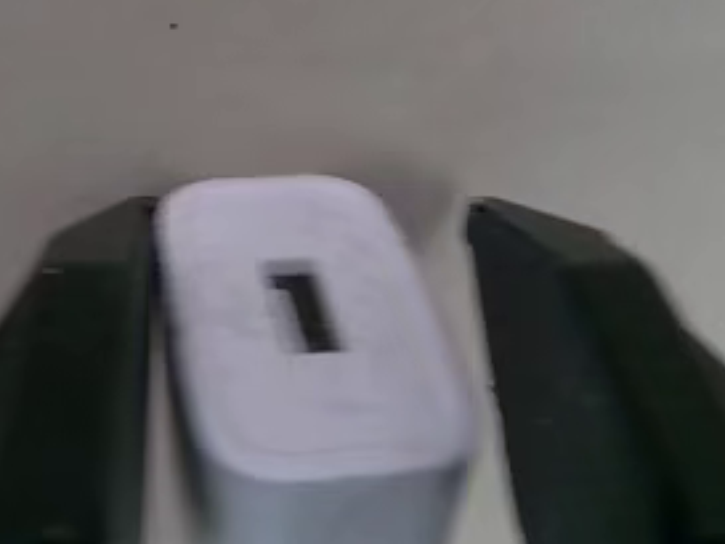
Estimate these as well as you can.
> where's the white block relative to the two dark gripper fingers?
Between them.
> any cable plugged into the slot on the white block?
No, slot is empty.
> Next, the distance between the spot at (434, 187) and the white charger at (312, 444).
about 32 mm
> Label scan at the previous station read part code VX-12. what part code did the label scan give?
VX-12
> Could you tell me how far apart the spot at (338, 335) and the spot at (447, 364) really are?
about 10 mm
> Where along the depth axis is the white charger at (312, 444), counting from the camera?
about 86 mm
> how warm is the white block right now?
Can't tell from a photo.
